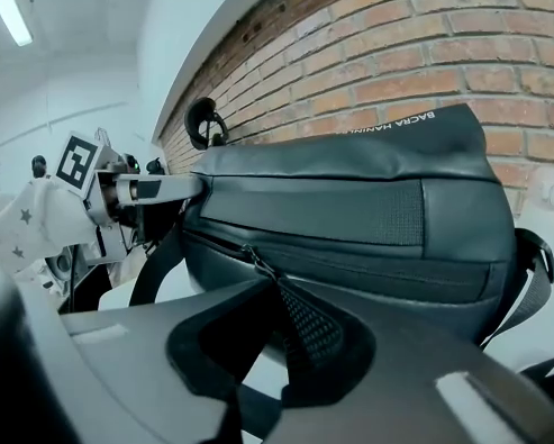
How much farther away does the spot at pixel 165,169 sit than the spot at pixel 260,154? In cm, please.
192.4 cm

Looking at this photo, what's the depth of the spot at pixel 247,69? In cm, please.
47.0 cm

Tell me if the spot at pixel 310,151 is farther away than the spot at pixel 290,76.
no

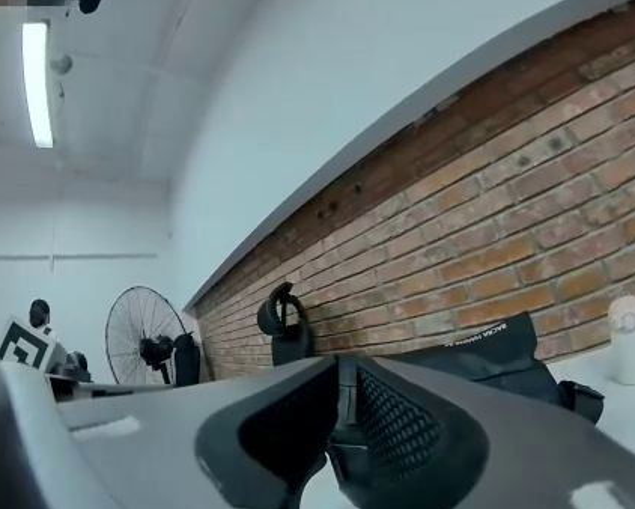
How much farther away does the spot at pixel 232,286 sit than the spot at pixel 322,235? In cm, please.
69.2 cm

Looking at this photo, what's the depth of the spot at pixel 428,118? In cm, please.
51.7 cm

Tell me if the spot at pixel 318,187 is farther away than the spot at pixel 394,106.
yes

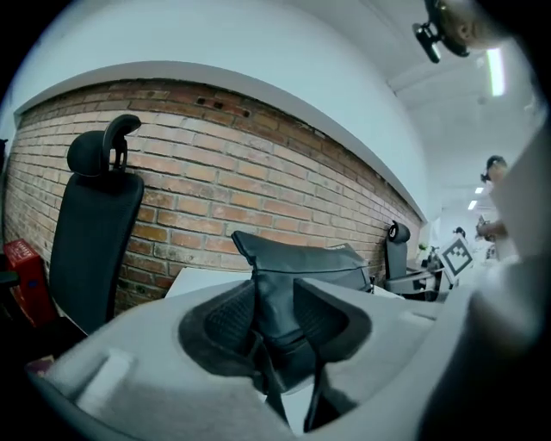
Looking at this photo, what's the depth of the spot at pixel 363,127? In cm, please.
52.4 cm

Tell me if the spot at pixel 200,137 is farther away than the spot at pixel 244,244.
yes

